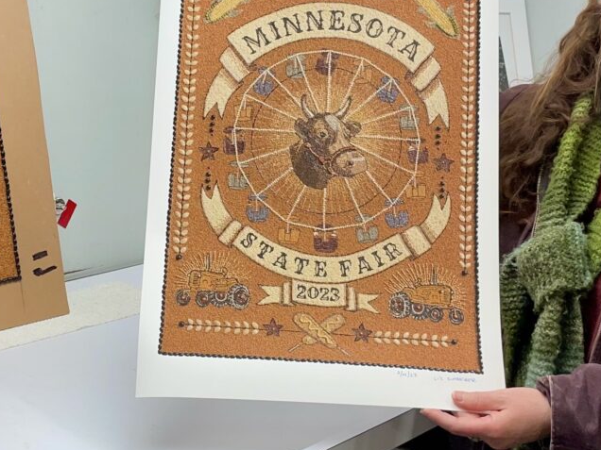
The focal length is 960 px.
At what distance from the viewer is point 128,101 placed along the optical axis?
67.7 inches

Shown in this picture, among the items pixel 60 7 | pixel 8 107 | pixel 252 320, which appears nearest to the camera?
pixel 252 320

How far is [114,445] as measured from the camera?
3.35 ft

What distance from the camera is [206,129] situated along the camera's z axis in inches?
43.3

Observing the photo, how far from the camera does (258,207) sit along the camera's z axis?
111 cm

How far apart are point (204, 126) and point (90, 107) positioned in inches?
24.3

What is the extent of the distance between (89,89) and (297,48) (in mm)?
620

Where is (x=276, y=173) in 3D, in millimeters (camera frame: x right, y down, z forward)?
(-30, -61, 1124)

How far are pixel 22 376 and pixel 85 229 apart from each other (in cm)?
53

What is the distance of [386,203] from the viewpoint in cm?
115

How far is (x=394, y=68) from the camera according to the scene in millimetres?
1165

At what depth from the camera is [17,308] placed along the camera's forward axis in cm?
133

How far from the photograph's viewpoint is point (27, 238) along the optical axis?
1.34m

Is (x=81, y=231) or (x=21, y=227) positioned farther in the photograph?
(x=81, y=231)

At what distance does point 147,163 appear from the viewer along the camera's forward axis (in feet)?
5.94

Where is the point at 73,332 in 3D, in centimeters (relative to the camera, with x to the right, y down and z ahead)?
(-32, 15, 134)

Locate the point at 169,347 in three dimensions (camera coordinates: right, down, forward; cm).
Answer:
(-15, 14, 105)

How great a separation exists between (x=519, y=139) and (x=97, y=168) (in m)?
0.74

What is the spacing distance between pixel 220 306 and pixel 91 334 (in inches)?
13.1

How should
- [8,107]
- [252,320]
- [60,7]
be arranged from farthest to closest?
[60,7], [8,107], [252,320]

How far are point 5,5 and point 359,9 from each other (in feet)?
1.70

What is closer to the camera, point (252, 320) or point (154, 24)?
point (252, 320)

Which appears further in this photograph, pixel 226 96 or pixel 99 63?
pixel 99 63
